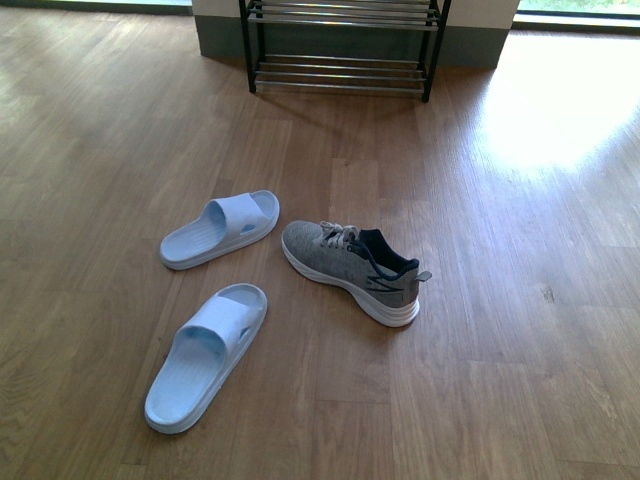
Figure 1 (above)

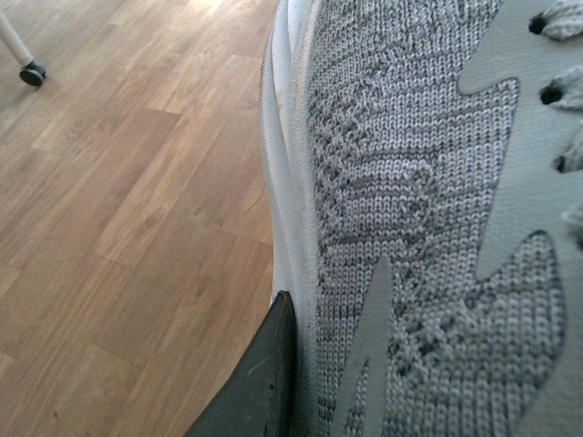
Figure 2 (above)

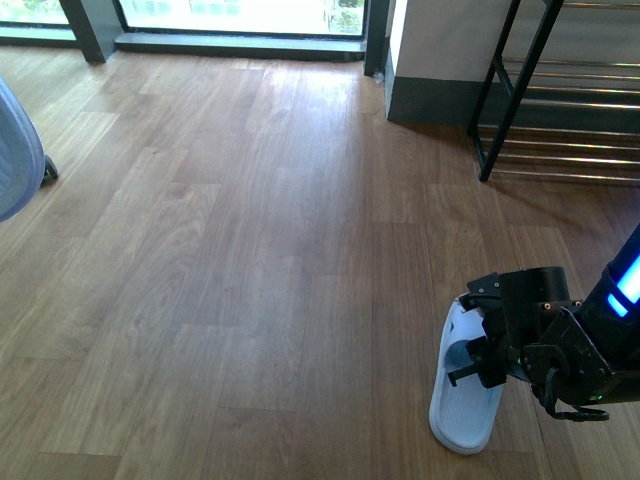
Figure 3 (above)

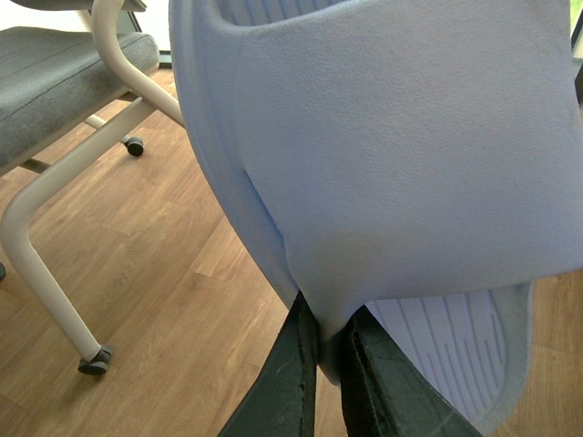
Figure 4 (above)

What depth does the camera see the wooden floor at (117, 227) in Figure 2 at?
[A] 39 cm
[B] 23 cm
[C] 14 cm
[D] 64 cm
[D]
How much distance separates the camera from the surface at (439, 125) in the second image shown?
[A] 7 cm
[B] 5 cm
[A]
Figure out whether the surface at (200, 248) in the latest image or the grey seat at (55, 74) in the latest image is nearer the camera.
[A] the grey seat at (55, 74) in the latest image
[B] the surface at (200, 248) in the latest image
[A]
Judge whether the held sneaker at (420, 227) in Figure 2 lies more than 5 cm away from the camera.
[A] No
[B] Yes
[B]
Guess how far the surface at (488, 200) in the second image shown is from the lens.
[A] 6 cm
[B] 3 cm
[A]
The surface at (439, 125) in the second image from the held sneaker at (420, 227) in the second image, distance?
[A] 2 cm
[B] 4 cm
[A]
